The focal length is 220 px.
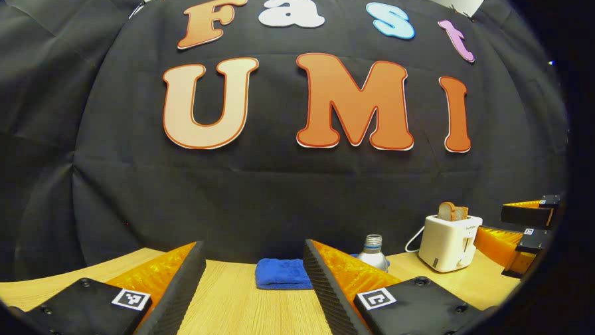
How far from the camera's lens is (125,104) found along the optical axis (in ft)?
1.728

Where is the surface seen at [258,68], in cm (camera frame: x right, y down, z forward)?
(-10.7, -34.8, 58.4)

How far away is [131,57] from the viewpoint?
1.717 ft

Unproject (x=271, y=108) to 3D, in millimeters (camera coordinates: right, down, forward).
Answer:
(-69, -192, 583)

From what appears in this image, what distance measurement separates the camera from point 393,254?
24.44 inches

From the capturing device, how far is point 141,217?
0.525 metres

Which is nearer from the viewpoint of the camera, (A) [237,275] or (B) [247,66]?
(A) [237,275]

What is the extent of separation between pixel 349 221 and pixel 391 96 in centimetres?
44.4

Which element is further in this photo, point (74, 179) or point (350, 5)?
point (350, 5)

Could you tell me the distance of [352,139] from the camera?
58.7 cm

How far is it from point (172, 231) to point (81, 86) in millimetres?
682

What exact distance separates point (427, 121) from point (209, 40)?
32.07 inches

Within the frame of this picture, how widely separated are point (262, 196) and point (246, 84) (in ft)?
1.242

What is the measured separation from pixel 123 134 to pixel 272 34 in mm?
643

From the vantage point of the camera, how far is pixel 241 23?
58.8 cm

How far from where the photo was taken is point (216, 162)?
56.8 centimetres

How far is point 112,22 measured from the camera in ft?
1.373

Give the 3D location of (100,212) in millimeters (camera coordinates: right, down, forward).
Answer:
(-644, 193, 472)

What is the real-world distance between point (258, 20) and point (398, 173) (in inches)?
29.65

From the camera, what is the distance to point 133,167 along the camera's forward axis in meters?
0.529
